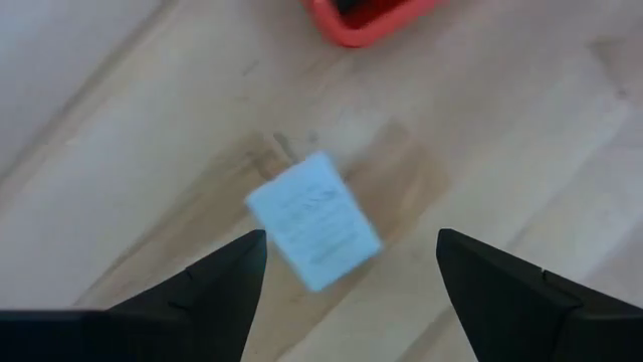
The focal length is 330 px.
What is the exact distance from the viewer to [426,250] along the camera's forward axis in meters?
0.159

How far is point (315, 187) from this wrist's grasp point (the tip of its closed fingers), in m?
0.028

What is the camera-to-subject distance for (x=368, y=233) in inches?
5.22

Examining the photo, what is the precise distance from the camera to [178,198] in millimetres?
140

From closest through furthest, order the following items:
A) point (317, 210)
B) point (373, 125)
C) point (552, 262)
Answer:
point (317, 210) < point (373, 125) < point (552, 262)

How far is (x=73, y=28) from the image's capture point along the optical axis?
5.00 inches

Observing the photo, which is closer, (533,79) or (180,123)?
(180,123)

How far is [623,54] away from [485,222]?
0.110 metres

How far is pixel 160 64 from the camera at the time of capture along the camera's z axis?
133 mm

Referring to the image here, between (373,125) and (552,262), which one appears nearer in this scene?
(373,125)

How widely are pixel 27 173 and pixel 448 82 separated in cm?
18.5

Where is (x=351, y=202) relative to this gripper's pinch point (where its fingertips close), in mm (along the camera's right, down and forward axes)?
(1, -12, 21)

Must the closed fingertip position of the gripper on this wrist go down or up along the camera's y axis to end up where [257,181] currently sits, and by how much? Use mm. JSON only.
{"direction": "up", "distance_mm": 20}

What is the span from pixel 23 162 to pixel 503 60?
0.215 m

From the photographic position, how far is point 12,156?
13.0 cm

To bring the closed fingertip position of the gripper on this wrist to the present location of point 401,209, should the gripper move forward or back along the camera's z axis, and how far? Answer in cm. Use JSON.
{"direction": "forward", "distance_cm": 4.5}

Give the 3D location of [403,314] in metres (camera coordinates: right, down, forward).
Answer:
(0.039, 0.065, 0.161)

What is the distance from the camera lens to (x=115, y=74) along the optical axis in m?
0.131

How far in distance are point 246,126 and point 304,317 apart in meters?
0.093

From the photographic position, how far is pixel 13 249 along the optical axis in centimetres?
13.3

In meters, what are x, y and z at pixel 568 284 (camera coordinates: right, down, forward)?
(0.051, 0.021, 0.067)

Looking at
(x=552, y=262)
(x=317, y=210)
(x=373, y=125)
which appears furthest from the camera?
(x=552, y=262)

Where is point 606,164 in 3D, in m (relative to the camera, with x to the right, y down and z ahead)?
(0.147, -0.010, 0.168)

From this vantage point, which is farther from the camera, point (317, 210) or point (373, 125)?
point (373, 125)

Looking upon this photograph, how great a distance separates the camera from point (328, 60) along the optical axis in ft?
0.465

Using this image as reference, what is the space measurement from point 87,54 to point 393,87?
128mm

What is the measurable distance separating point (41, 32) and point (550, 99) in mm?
225
